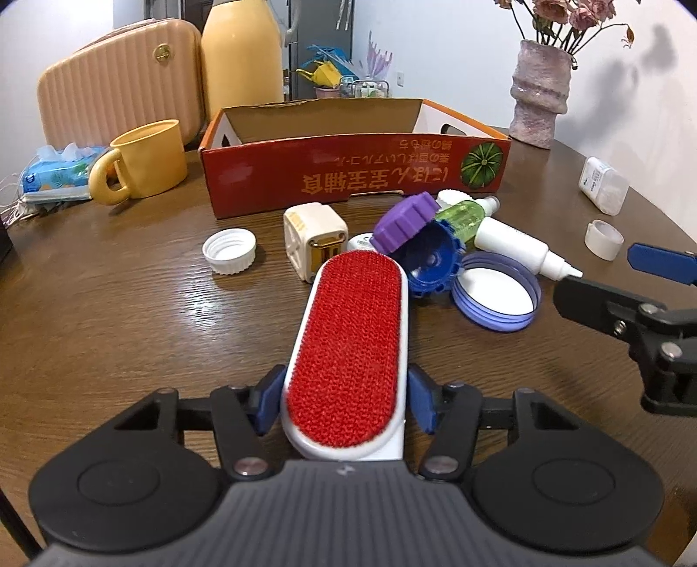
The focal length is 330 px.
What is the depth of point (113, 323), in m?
0.192
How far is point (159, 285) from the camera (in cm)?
22.2
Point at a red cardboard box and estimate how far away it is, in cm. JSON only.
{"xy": [325, 150], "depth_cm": 27.0}
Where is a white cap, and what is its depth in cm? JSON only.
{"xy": [603, 239], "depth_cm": 26.0}
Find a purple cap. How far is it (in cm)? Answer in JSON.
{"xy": [412, 213], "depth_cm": 19.3}
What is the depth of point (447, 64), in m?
1.172
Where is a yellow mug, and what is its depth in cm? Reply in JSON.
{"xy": [148, 158], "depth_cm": 30.9}
